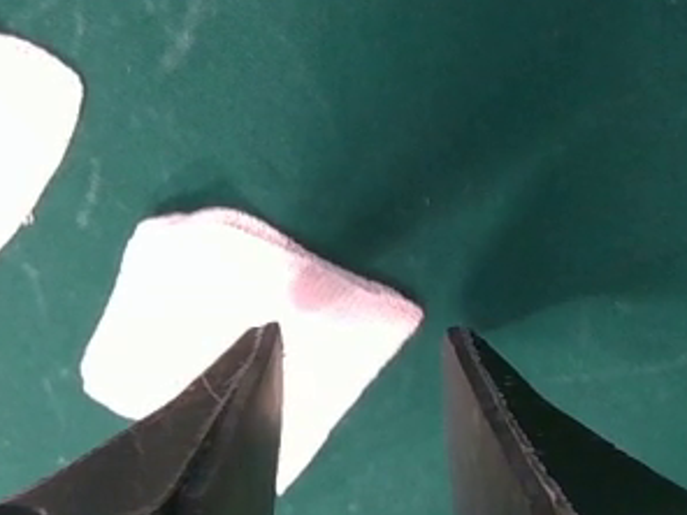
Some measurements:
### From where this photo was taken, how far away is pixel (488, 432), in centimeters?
10 centimeters

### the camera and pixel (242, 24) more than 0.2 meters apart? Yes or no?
No

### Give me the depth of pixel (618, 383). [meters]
0.15 meters

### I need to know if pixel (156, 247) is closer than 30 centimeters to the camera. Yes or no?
Yes

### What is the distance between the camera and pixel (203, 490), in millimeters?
83 millimeters

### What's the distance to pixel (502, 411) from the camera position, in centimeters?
10 centimeters

